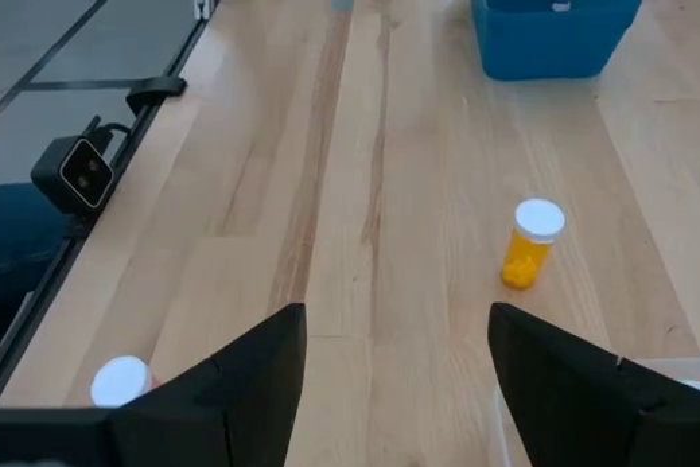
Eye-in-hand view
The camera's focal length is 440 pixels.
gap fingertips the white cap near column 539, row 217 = 16.0 centimeters
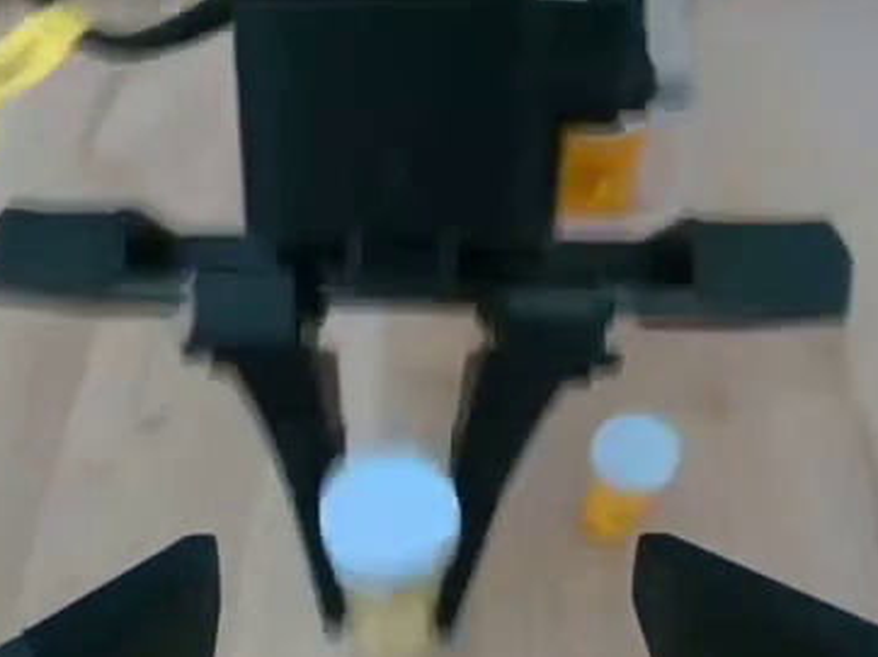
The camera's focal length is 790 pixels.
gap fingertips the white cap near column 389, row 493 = 3.8 centimeters
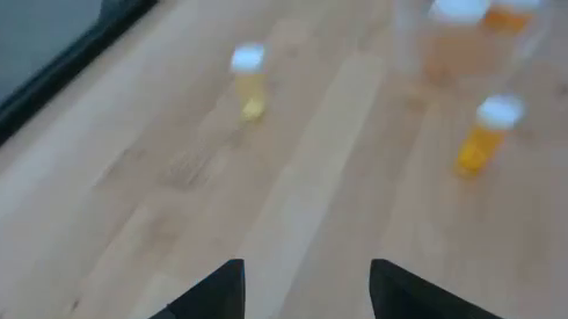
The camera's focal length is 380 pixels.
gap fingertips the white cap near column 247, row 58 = 24.4 centimeters
